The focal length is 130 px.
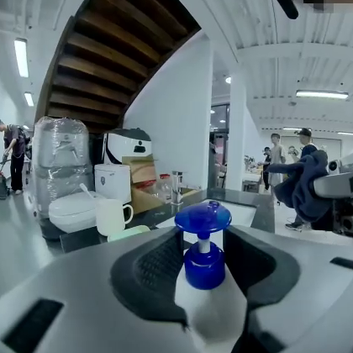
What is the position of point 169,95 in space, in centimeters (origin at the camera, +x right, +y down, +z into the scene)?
(-12.9, -106.3, 150.1)

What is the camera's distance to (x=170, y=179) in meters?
1.495

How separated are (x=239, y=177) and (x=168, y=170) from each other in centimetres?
113.1

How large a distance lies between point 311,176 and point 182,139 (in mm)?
1403

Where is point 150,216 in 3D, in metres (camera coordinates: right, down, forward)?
(-0.110, 0.162, 0.519)

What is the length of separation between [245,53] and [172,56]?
3.793 feet

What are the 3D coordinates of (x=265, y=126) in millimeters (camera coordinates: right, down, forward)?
(3523, -1997, 4013)

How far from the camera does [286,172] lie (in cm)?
15.3

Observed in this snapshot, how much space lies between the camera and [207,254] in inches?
3.54

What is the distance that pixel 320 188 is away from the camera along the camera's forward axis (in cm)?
9.5

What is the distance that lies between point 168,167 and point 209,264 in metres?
1.523

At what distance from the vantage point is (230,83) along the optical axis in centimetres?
172.6

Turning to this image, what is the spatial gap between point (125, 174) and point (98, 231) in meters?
0.780

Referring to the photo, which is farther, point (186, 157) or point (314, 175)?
point (186, 157)

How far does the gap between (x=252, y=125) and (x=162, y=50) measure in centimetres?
468.9

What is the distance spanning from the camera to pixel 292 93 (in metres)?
1.866

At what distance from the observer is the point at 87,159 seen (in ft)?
3.851

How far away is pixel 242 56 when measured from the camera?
1289 millimetres

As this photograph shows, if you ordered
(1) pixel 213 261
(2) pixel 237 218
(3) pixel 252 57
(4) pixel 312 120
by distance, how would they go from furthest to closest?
(4) pixel 312 120, (3) pixel 252 57, (2) pixel 237 218, (1) pixel 213 261

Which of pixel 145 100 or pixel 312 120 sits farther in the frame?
pixel 312 120

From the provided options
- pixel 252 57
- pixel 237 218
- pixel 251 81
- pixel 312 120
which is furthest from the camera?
pixel 312 120

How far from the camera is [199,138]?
130.4 centimetres

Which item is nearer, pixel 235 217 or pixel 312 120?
pixel 235 217
